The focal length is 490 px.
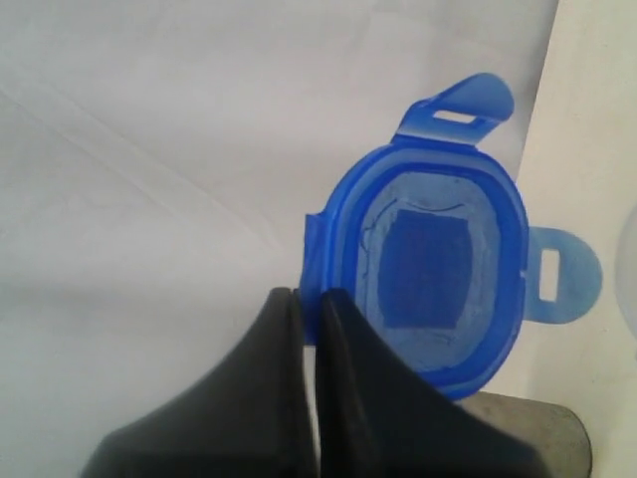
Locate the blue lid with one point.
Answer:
(428, 263)

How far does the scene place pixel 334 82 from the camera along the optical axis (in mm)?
449

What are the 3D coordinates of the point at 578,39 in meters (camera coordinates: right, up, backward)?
(0.235, 0.159, -0.444)

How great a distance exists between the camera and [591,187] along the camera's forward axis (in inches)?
16.02

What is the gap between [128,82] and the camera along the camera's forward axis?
42.2 centimetres

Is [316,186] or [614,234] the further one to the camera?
[316,186]

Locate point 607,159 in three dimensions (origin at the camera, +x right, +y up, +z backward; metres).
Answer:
(0.231, 0.045, -0.393)

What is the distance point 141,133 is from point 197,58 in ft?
0.268

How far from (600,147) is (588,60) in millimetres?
84

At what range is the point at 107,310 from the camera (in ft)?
1.463

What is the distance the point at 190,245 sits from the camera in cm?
44.9

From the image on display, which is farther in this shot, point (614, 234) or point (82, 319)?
point (82, 319)

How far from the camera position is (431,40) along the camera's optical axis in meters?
0.456

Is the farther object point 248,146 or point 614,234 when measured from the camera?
point 248,146

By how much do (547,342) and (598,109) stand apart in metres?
0.202

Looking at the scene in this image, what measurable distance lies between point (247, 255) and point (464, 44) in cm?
28.3

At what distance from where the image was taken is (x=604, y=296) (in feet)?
1.241

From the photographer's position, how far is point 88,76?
1.366ft
